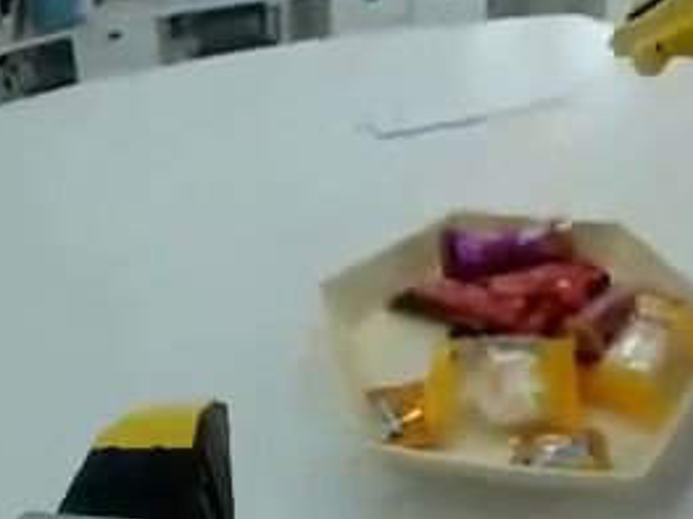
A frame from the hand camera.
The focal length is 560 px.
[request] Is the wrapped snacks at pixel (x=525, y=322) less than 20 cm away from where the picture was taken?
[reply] no
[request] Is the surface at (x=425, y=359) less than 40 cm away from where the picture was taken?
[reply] yes
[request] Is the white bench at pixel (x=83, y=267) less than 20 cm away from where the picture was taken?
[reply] no
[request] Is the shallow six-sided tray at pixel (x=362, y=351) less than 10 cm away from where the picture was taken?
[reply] no
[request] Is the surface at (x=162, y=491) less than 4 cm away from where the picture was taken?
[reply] no
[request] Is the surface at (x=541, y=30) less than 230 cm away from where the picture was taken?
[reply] yes
